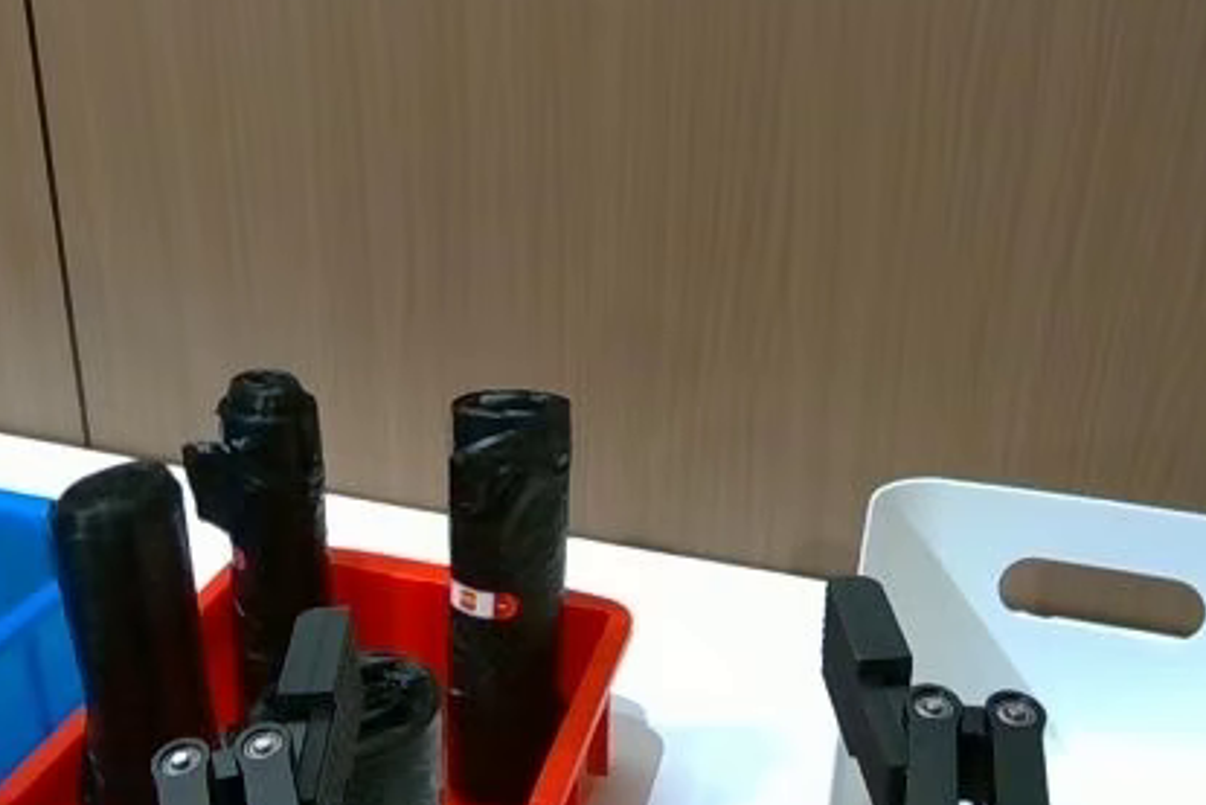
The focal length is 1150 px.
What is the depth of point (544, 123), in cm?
58.8
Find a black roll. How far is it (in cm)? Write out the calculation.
Position in the image: (120, 536)
Opposite edges: (88, 701), (204, 689)
Size in pixels = √((204 − 88)² + (701 − 689)²) = 117 px
Actual size ≈ 3.6 cm
Distance from the camera = focal length × actual size / size in pixels = 1150 × 3.6 / 117 = 35.4 cm
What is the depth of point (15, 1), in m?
0.659
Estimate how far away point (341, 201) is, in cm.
63.7
